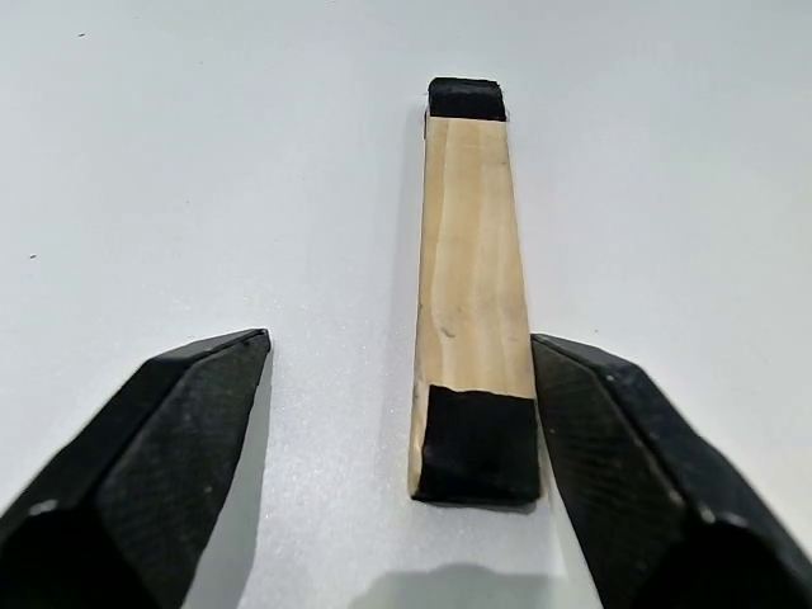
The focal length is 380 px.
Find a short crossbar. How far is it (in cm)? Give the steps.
Position in the image: (472, 279)
Endpoints: (419, 292), (524, 292)
Size in pixels = 524 - 419 = 105 px
Physical size ~ 2.7 cm
Depth = focal length * physical size / size in pixels = 380 * 2.7 / 105 = 9.8 cm
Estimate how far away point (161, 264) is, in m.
0.111
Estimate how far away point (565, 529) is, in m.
0.086
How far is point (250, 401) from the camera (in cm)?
8.7
